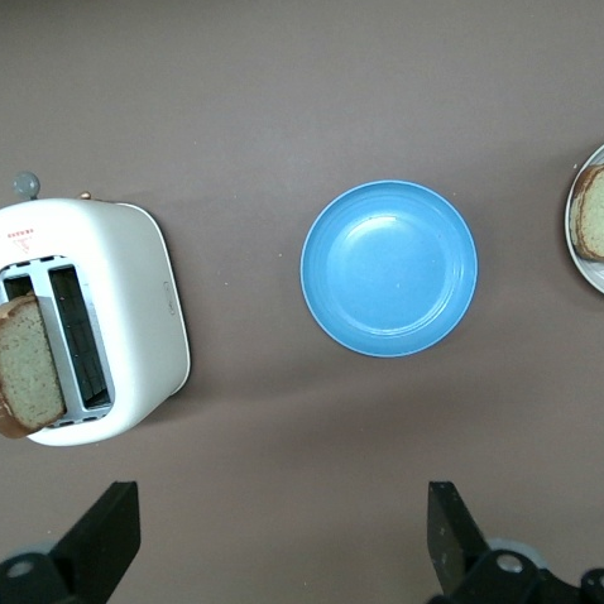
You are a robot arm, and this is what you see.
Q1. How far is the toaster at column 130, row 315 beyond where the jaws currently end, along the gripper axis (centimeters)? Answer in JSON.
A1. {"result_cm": 28.2}

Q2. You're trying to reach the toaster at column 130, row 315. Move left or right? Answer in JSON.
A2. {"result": "left"}

